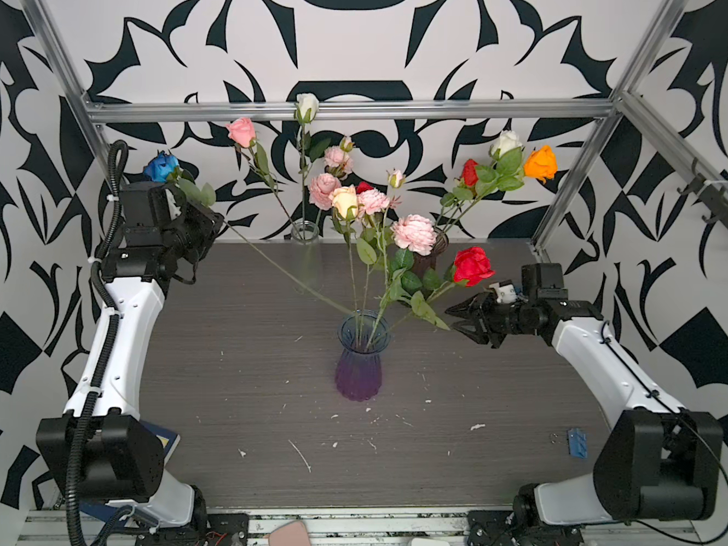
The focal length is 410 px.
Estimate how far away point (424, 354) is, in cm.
100.3
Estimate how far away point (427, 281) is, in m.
0.674
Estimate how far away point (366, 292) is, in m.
0.799
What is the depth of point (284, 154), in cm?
107.6
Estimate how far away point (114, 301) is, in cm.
50.5
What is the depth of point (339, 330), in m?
0.797
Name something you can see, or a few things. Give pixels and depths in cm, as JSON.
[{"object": "pink rose single stem", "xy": [257, 156], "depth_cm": 88.6}, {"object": "clear glass vase", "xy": [306, 253], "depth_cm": 104.7}]
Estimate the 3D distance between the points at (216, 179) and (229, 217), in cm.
13.0
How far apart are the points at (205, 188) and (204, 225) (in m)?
0.130
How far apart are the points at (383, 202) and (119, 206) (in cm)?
42.1
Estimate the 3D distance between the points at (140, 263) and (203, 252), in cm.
18.9
